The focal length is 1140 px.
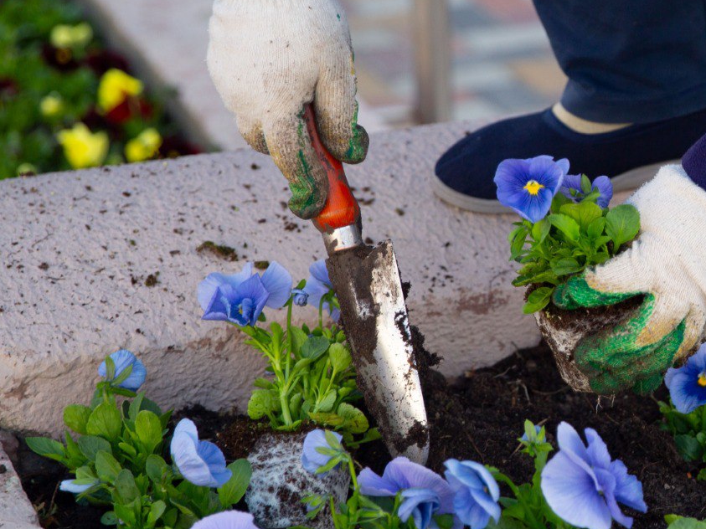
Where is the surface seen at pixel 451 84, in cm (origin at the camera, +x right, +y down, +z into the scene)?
(27, -49, 308)

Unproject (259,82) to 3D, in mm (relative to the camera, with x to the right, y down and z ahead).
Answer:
(-124, -240, 1498)

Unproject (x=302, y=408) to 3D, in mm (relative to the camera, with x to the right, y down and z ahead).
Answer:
(-66, 188, 1500)

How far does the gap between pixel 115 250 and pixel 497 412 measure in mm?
649

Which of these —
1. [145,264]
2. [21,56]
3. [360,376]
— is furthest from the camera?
[21,56]

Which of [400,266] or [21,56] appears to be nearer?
[400,266]

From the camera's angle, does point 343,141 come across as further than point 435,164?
No

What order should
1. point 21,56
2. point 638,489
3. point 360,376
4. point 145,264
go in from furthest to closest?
point 21,56, point 145,264, point 360,376, point 638,489

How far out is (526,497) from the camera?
1274mm

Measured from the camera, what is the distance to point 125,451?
1.43m

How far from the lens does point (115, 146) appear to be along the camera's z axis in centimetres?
286

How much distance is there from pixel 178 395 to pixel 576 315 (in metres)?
0.61

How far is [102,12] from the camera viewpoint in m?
3.35

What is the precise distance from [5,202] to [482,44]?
276 cm

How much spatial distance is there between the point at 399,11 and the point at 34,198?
2904mm

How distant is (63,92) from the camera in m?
3.02

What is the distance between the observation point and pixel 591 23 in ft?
6.78

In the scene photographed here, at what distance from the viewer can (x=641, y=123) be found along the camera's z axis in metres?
2.07

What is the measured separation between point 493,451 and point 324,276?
1.08ft

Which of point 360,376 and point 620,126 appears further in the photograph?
point 620,126

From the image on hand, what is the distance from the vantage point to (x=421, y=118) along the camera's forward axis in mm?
3130

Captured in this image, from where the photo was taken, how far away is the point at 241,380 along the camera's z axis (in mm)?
1719

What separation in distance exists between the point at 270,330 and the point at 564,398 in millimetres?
467
